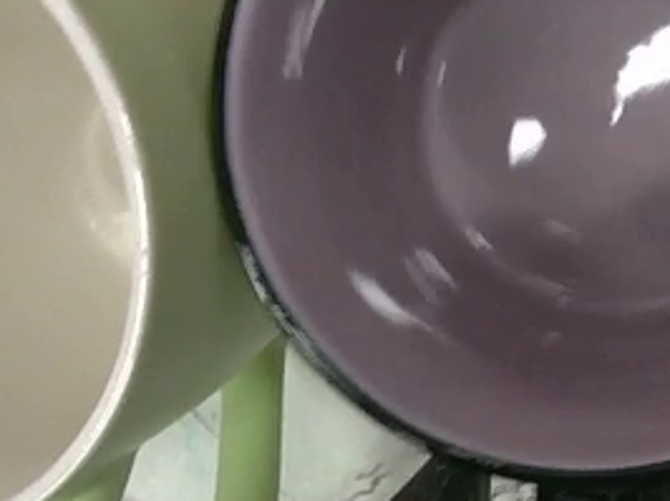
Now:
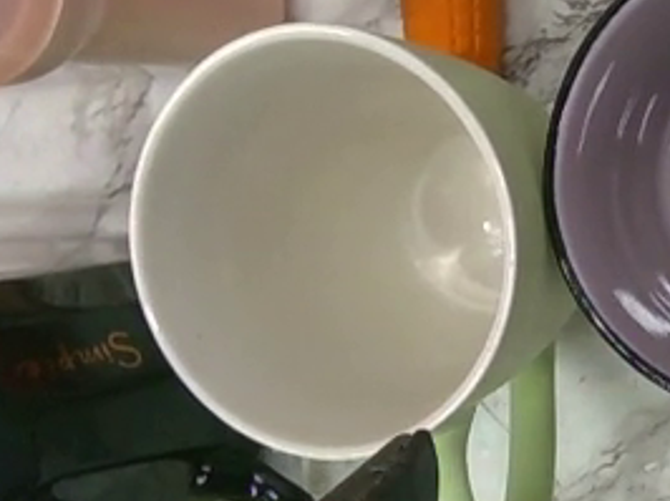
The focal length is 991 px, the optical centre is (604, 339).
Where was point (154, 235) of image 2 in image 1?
out of view
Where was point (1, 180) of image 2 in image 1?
out of view
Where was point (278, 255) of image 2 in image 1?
out of view
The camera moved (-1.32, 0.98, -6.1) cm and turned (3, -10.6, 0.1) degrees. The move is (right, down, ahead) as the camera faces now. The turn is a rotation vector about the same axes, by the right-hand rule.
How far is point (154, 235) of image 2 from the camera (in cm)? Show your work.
Match in image 1: out of view, so can't triangulate
Depth by eye ≈ 19.2 cm
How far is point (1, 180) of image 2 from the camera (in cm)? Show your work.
Match in image 1: out of view, so can't triangulate
Depth by eye ≈ 31.9 cm
